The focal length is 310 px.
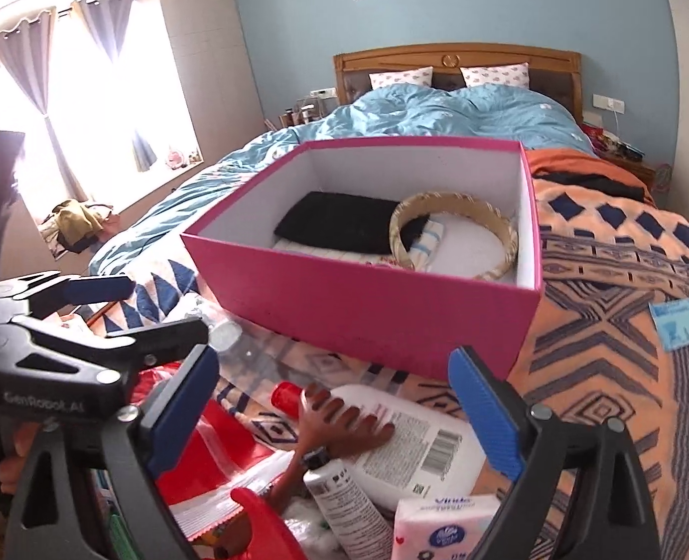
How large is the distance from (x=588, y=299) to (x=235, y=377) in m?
0.339

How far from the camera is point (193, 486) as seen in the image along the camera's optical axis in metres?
0.141

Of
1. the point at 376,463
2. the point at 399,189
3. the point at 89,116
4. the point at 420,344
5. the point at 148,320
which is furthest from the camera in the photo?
the point at 89,116

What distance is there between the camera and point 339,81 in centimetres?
197.3

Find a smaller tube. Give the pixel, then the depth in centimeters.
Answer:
(344, 506), 12.6 centimeters

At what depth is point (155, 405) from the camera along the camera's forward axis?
0.068 m

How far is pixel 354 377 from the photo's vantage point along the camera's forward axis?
0.771ft

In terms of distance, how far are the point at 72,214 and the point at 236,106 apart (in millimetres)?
1695

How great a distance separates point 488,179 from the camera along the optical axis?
319 mm

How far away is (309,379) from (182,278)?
0.260m

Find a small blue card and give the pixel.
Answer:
(683, 322)

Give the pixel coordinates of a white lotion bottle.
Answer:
(414, 442)

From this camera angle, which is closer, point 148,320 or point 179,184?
point 148,320

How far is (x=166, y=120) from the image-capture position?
77.96 inches

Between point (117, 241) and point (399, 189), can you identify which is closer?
point (399, 189)

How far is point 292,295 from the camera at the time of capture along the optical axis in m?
0.222

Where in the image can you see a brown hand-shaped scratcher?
(340, 427)

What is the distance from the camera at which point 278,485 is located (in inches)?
5.74

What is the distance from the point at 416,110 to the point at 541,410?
1.516 meters

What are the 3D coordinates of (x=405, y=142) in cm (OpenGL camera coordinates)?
(7.5, 16.4, -33.9)

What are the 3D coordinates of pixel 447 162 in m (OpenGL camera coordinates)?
(0.124, 0.138, -0.332)
